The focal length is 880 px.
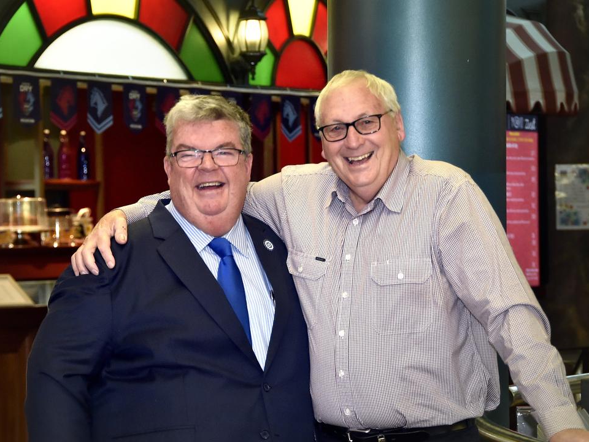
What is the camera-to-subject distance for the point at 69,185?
911cm

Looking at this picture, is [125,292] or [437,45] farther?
[437,45]

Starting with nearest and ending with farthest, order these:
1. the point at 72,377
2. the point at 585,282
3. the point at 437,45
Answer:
the point at 72,377 < the point at 437,45 < the point at 585,282

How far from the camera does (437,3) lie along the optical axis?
105 inches

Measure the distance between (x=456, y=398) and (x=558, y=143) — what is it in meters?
6.56

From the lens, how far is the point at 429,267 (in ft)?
7.01

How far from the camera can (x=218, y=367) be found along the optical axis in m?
2.08

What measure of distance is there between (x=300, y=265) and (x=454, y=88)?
31.5 inches

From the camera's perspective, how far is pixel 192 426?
203cm

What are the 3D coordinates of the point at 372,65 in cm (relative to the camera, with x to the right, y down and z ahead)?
(24, -48, 272)

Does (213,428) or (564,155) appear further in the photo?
(564,155)

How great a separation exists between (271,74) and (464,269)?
20.3 feet

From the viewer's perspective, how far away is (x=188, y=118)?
2197 millimetres

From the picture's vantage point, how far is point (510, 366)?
2.01 m

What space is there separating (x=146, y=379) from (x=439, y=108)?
4.01 feet

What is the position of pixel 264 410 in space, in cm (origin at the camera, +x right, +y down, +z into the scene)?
(-7, 45, 210)

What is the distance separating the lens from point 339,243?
2.26 metres

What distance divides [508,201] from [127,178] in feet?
13.6

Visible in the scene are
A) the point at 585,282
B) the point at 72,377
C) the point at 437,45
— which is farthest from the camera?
the point at 585,282

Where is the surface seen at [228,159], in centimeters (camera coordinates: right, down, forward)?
(-17, -15, 222)

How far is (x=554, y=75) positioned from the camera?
7.59 metres

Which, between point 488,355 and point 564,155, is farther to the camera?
point 564,155

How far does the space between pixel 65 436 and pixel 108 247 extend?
0.45m
